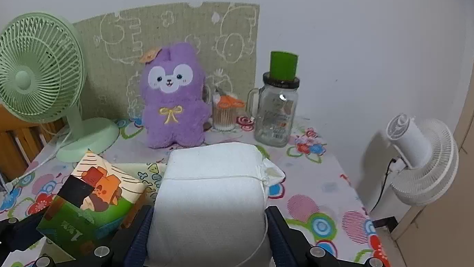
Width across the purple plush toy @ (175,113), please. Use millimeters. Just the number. 122
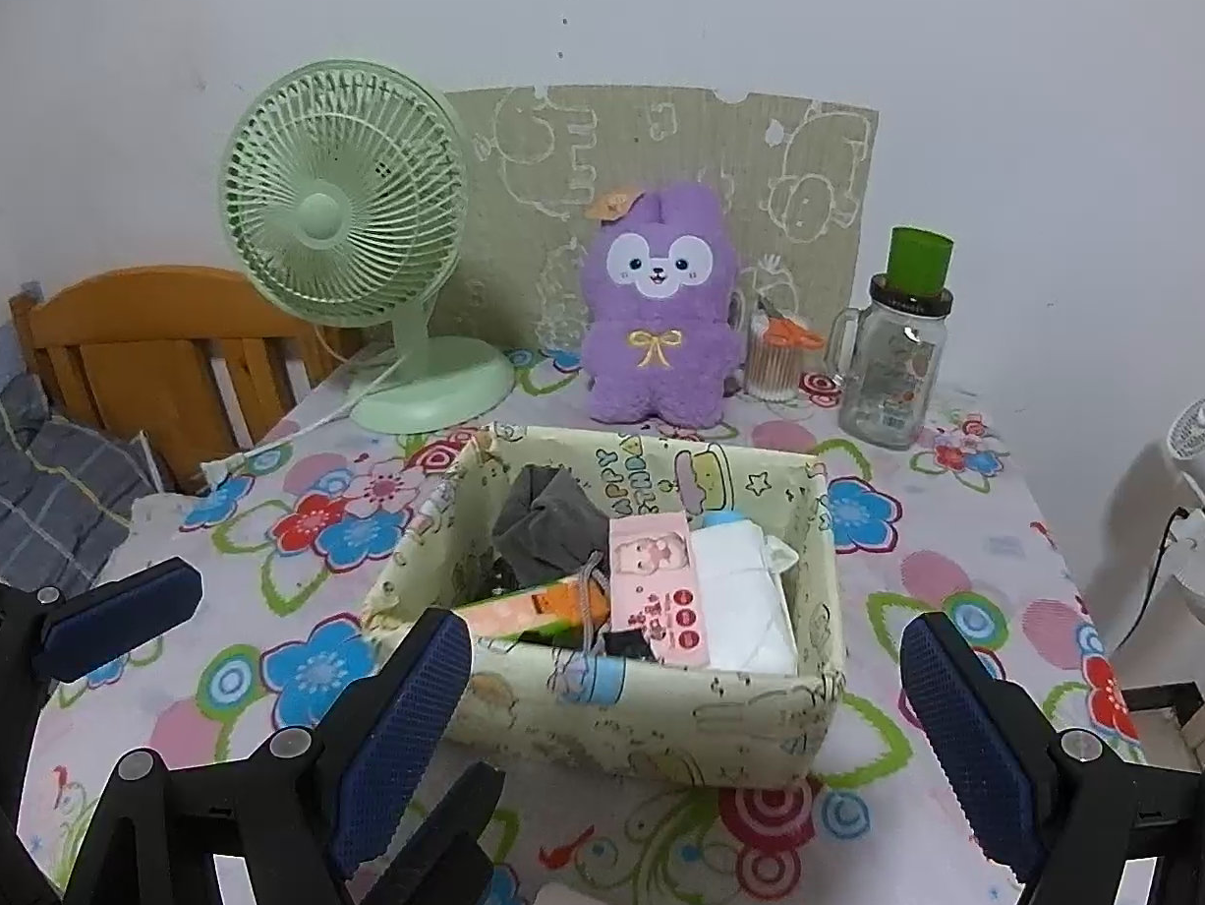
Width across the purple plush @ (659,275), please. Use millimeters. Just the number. 121
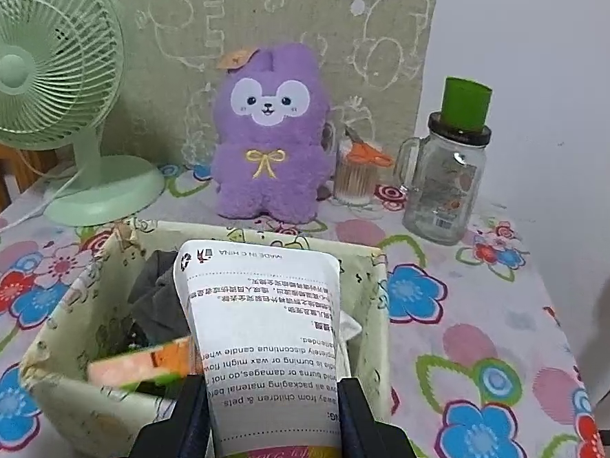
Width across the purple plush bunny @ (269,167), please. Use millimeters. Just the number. 120
